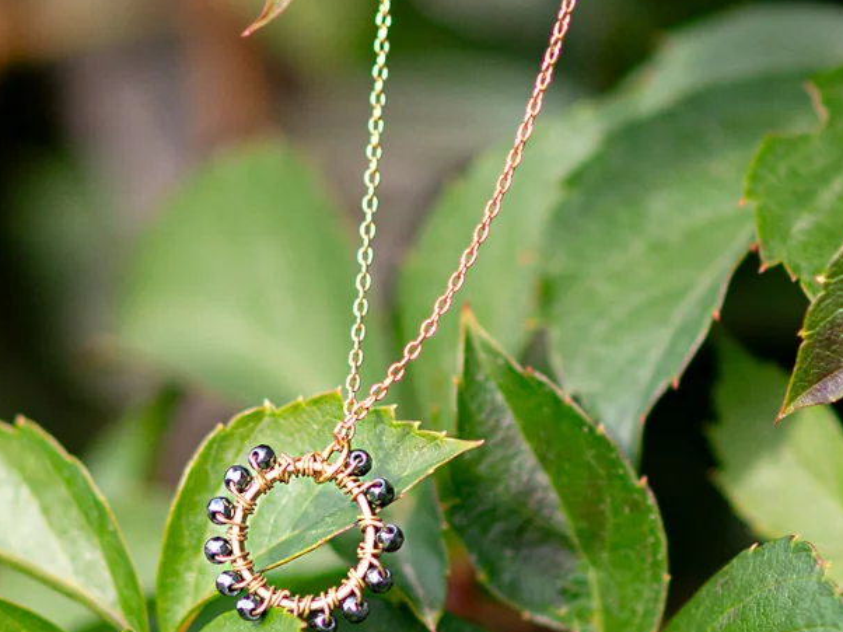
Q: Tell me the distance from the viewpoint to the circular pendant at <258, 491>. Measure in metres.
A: 0.270 meters
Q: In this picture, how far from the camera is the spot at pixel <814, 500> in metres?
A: 0.288 meters
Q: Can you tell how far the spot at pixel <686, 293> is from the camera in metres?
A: 0.293 meters
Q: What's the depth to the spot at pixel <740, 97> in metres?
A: 0.316 meters
